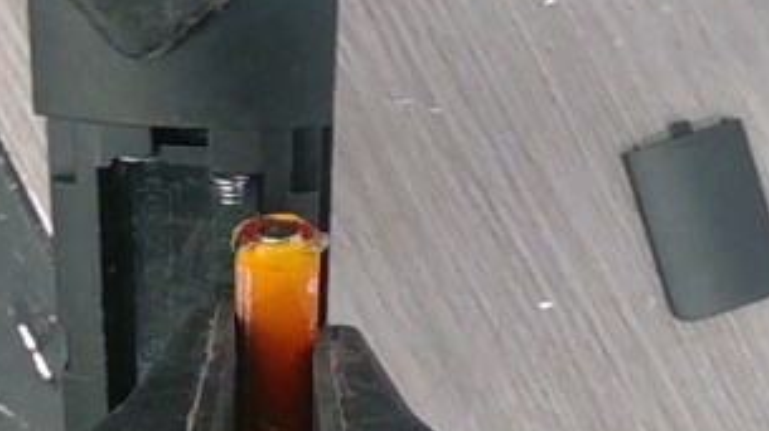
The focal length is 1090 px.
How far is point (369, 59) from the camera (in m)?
0.341
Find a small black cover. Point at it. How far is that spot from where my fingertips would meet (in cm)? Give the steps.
Where the fingertips would meet: at (273, 339), depth ≈ 14.9 cm
Small black cover: at (694, 172), depth ≈ 33.6 cm
Forward = object depth - fingertip depth = 33.6 - 14.9 = 18.7 cm
Right of the fingertips ≈ 12.6 cm
Down from the fingertips ≈ -3.0 cm
Total distance = √(forward² + right² + down²) = √(18.7² + 12.6² + (-3.0)²) = 22.7 cm
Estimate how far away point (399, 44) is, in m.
0.341
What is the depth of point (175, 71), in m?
0.133
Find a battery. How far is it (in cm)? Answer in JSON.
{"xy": [278, 248], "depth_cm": 12.9}
